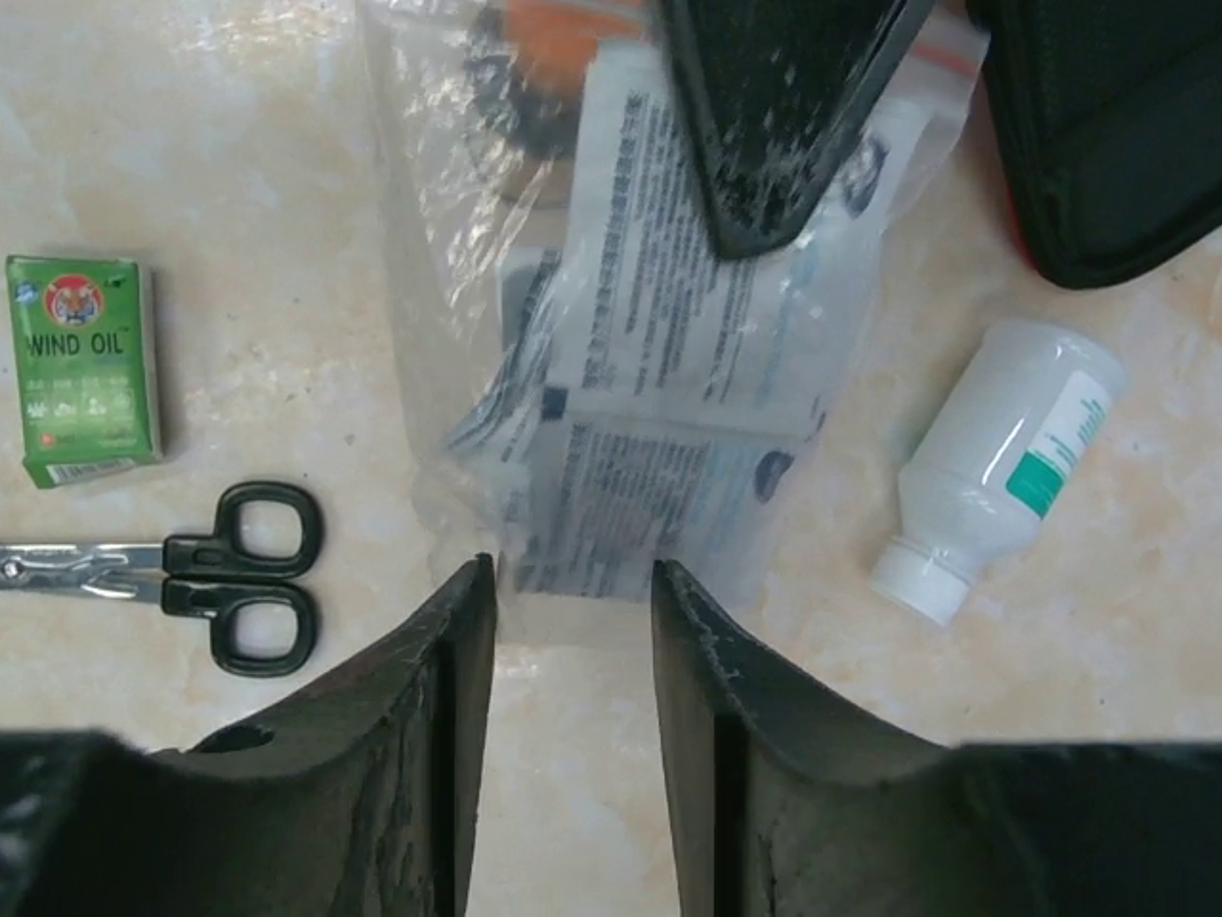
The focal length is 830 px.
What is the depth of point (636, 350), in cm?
13.1
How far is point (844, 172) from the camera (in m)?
0.126
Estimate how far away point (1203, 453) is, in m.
0.312
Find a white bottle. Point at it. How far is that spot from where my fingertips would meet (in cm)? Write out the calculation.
Where the fingertips would meet: pixel (572, 578), depth: about 14.9 cm
White bottle: pixel (984, 476), depth: about 25.4 cm
Ahead = object depth - fingertip depth = 25.4 - 14.9 = 10.5 cm
Right of the fingertips: about 12.4 cm
Down from the fingertips: about -1.7 cm
Straight-line distance = sqrt(ahead^2 + right^2 + down^2) = sqrt(10.5^2 + 12.4^2 + (-1.7)^2) = 16.3 cm
